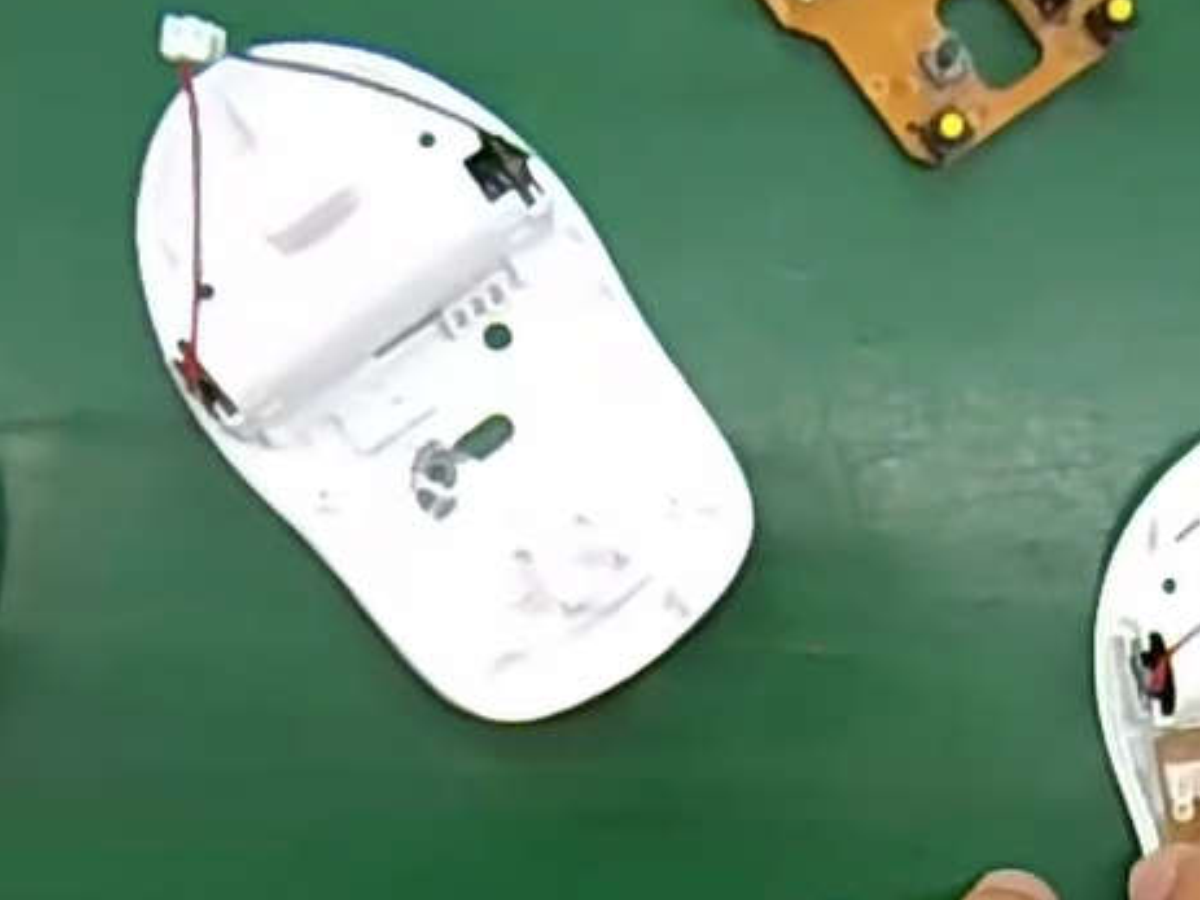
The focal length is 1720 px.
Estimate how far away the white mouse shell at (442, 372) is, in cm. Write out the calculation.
Opposite edges: (157, 29), (692, 631)
Physical size ≈ 11.1 cm
Size in pixels = √((692 − 157)² + (631 − 29)²) = 805 px
Distance = focal length × physical size / size in pixels = 1720 × 11.1 / 805 = 23.7 cm
